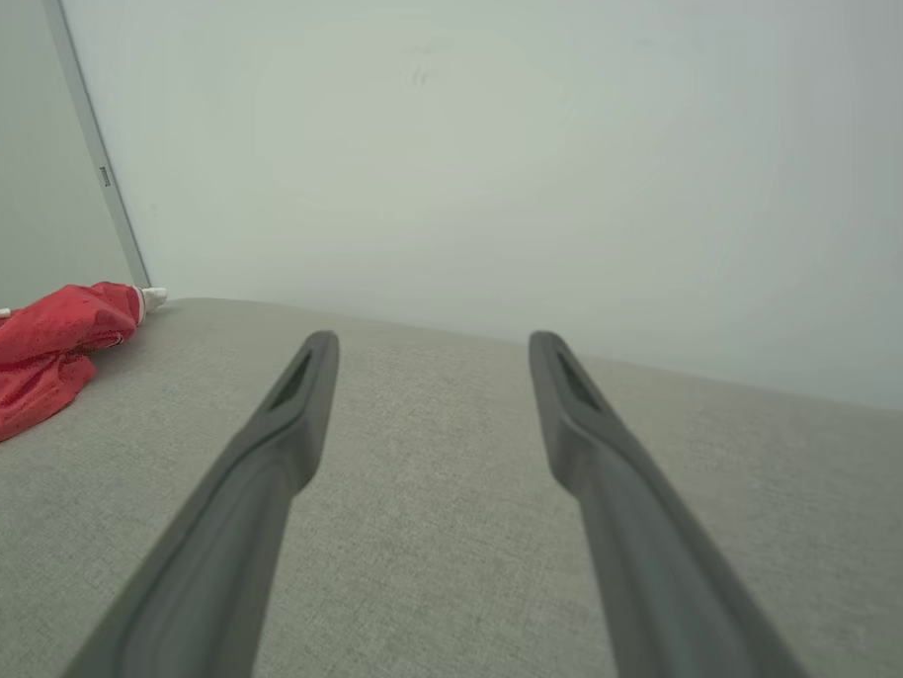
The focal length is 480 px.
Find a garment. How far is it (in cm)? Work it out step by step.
Pixel: (11, 370)
Edge pixels: (23, 309), (70, 399)
Apparent size = √((70 − 23)² + (399 − 309)²) = 102 px
Physical size ≈ 8.6 cm
Depth = focal length × physical size ÷ apparent size = 480 × 8.6 ÷ 102 = 40.5 cm
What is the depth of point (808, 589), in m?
0.213
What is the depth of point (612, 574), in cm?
6.5
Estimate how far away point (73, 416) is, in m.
0.394
